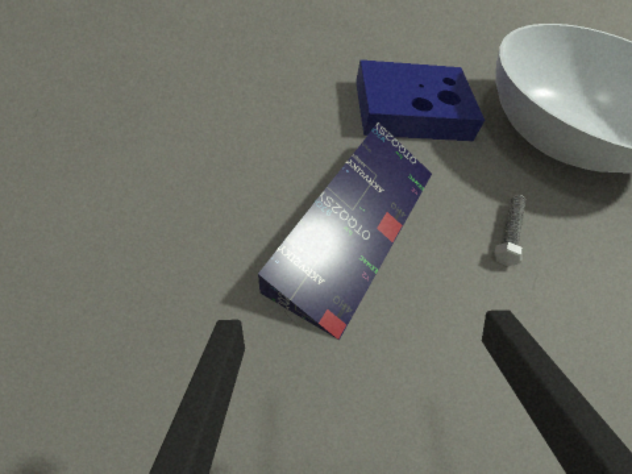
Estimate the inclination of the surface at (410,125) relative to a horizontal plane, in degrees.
90

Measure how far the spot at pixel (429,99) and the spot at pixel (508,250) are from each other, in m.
0.149

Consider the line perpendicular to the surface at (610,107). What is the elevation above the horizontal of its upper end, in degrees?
53

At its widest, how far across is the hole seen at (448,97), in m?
0.021

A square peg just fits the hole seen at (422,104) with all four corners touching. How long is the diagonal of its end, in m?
0.018

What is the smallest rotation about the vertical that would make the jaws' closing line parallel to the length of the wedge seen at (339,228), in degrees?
59

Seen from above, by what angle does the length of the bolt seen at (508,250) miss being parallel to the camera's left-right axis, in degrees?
64

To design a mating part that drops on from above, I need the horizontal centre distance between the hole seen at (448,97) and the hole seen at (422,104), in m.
0.029

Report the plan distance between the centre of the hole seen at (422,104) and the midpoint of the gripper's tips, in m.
0.237

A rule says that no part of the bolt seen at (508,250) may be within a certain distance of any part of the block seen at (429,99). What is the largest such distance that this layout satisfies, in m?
0.071

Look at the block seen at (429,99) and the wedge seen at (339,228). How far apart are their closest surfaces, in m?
0.013

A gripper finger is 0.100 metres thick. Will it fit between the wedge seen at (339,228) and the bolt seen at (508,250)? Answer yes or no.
No.

